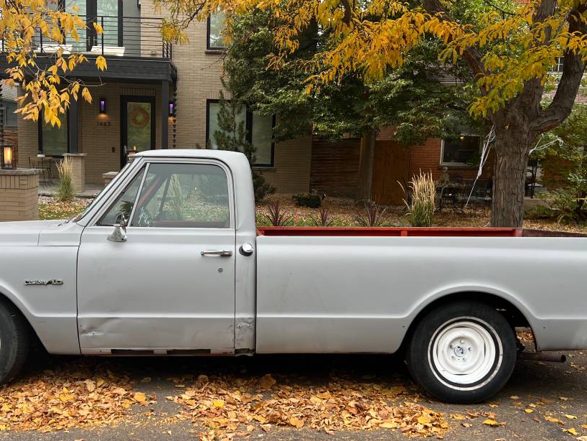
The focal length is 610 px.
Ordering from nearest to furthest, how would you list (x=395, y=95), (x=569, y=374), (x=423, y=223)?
(x=569, y=374) < (x=423, y=223) < (x=395, y=95)

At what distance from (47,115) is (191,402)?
3256 mm

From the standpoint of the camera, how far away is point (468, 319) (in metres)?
4.59

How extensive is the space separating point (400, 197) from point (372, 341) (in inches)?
565

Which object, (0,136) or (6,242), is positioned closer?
(6,242)

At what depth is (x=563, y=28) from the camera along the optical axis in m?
6.88

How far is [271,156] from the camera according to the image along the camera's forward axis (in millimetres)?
20050

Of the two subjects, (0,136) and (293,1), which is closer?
(293,1)

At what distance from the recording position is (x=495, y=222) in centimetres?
801

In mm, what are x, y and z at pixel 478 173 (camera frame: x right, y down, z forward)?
(5122, -1303, 17417)

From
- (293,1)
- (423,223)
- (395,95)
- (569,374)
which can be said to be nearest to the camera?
(569,374)

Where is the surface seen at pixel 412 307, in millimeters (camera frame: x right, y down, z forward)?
(868, 638, 4510)

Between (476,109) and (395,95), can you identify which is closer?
(476,109)

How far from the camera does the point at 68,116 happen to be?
17.9m

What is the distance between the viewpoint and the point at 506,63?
7.20 metres

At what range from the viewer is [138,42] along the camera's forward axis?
18953 mm

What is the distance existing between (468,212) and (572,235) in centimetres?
1207

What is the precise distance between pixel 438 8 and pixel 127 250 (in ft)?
17.9

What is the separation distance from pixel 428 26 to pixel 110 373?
5247 millimetres

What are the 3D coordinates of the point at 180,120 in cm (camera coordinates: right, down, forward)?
(-371, -328, 1976)

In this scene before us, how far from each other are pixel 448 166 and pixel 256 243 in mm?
15813

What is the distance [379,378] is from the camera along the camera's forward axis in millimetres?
5159

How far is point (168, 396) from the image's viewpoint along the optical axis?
455cm
